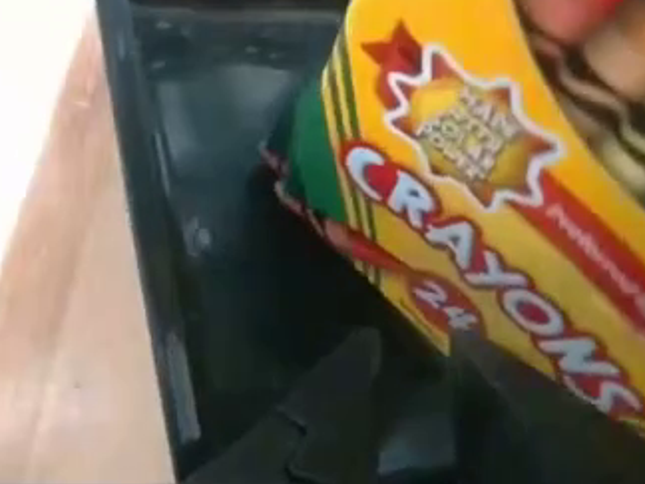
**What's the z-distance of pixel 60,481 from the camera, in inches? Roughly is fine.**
5

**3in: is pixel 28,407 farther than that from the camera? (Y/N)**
Y.

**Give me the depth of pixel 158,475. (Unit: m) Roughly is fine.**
0.13

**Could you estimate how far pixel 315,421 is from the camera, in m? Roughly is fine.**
0.07

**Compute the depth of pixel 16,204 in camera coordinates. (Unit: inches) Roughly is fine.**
5

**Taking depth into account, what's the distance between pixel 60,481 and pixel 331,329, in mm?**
61

